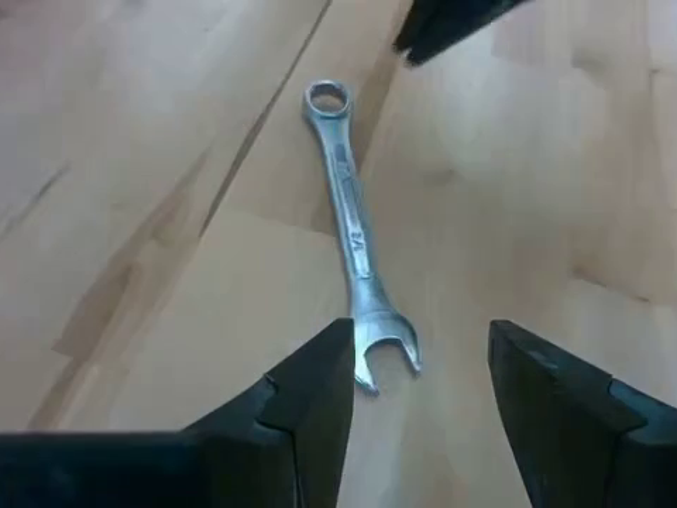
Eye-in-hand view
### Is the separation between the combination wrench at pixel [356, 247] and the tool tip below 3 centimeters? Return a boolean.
False

